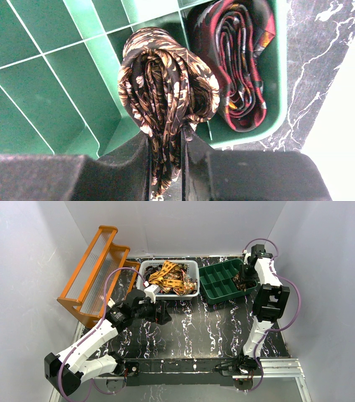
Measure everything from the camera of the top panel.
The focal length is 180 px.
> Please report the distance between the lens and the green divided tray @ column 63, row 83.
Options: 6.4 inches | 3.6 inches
6.4 inches
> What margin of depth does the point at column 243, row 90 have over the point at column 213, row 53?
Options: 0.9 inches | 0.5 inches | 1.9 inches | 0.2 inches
1.9 inches
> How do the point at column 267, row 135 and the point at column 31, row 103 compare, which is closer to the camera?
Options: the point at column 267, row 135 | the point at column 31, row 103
the point at column 267, row 135
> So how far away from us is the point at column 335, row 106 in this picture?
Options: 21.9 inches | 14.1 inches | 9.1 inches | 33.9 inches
9.1 inches
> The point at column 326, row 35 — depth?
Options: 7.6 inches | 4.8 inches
7.6 inches
